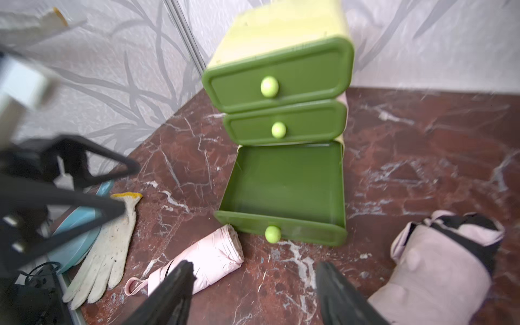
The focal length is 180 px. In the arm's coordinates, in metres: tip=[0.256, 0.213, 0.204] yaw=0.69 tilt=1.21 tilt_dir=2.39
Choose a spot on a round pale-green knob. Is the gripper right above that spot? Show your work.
Round pale-green knob: pixel (269, 84)
Where the gripper would land: (301, 312)
Gap right in the picture ≈ 0.014 m, ignoring height (the point only appears left of the landing spot because of the viewpoint)
Gap up in the picture ≈ 0.202 m
Picture right, in the arm's axes = (cos(yaw), sin(yaw)) = (cos(0.69), sin(0.69)) = (0.771, 0.637)
Picture up, in the arm's axes = (-sin(yaw), cos(yaw)) = (-0.637, 0.771)
Move = gap right × picture right + gap up × picture up = 0.014 × (0.771, 0.637) + 0.202 × (-0.637, 0.771) = (-0.118, 0.165) m
Goal = tip + move = (0.256, 0.213) + (-0.118, 0.165) = (0.138, 0.378) m
Length of the move = √((-0.118)² + 0.165²) = 0.203 m
Lined up (within 0.02 m)? 0.203 ≥ 0.02, so no
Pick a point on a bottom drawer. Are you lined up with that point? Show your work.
Bottom drawer: pixel (284, 191)
Where the gripper would land: (301, 312)
Gap right in the picture ≈ -0.004 m
Gap up in the picture ≈ 0.169 m
Picture right, in the arm's axes = (cos(yaw), sin(yaw)) = (cos(0.69), sin(0.69)) = (0.771, 0.637)
Picture up, in the arm's axes = (-sin(yaw), cos(yaw)) = (-0.637, 0.771)
Move = gap right × picture right + gap up × picture up = -0.004 × (0.771, 0.637) + 0.169 × (-0.637, 0.771) = (-0.111, 0.128) m
Goal = tip + move = (0.256, 0.213) + (-0.111, 0.128) = (0.145, 0.341) m
Length of the move = √((-0.111)² + 0.128²) = 0.169 m
Lined up (within 0.02 m)? 0.169 ≥ 0.02, so no
